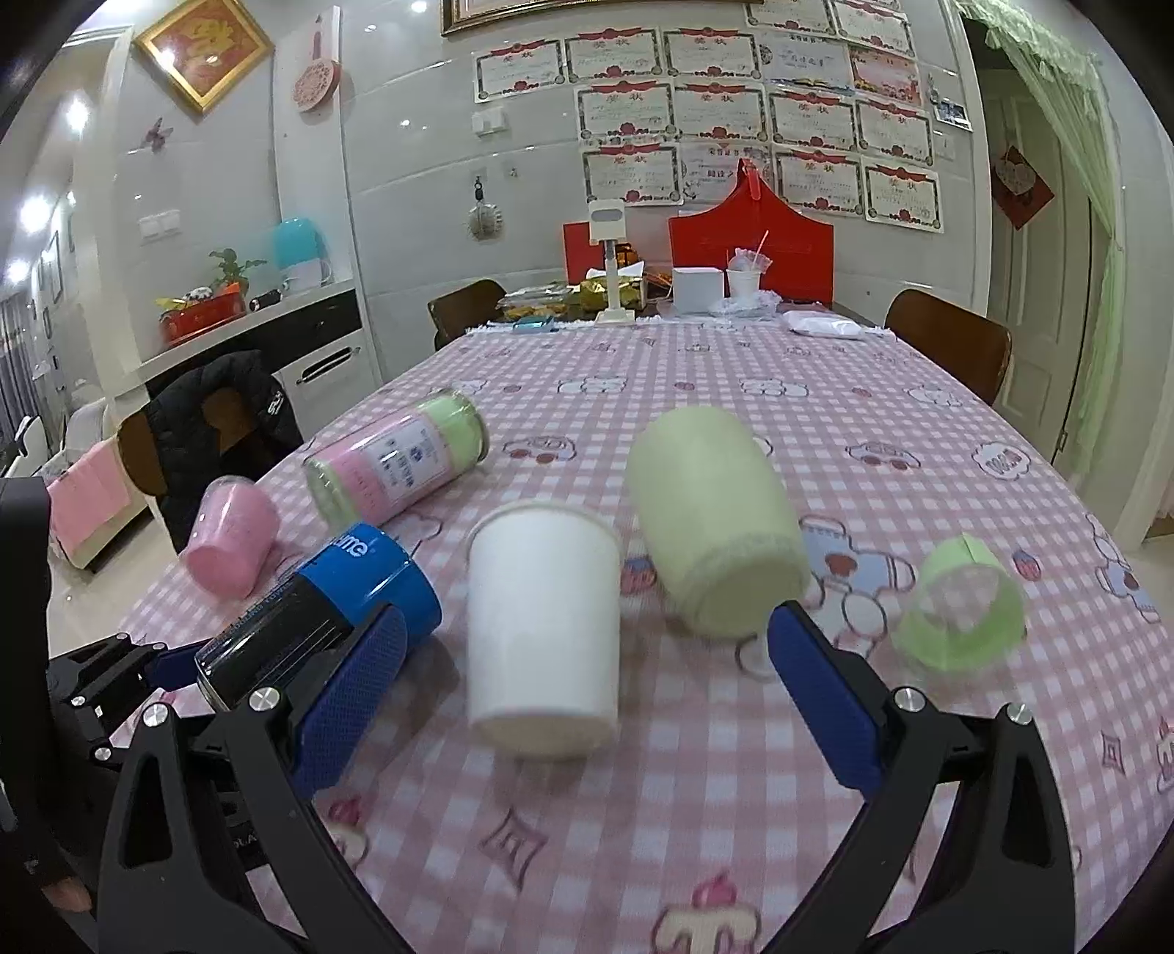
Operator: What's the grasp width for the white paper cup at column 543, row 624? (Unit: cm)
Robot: 5.8 cm.
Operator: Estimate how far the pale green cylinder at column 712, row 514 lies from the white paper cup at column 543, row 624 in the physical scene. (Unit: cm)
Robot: 8.0 cm.
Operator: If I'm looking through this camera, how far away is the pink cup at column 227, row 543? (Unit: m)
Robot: 0.220 m.
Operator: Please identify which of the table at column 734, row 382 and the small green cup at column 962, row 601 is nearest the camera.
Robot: The small green cup.
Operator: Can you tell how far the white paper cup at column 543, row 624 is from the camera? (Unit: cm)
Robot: 15.0 cm.
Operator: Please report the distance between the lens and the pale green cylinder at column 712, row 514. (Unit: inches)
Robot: 7.0 in.
